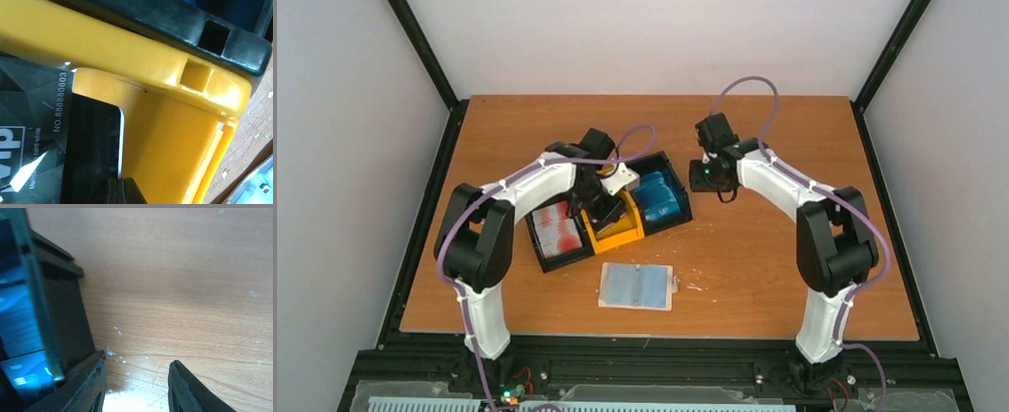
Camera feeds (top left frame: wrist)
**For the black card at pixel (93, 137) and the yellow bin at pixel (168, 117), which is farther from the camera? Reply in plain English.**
Comparing how far the black card at pixel (93, 137) and the yellow bin at pixel (168, 117) are from the camera, the farther is the yellow bin.

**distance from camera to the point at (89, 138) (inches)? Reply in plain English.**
The distance between the lens and the point at (89, 138) is 4.2 inches.

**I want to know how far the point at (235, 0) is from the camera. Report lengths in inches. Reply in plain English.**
The picture puts the point at (235, 0) at a depth of 4.8 inches.

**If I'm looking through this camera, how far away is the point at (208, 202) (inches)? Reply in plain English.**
The estimated depth of the point at (208, 202) from the camera is 6.9 inches.

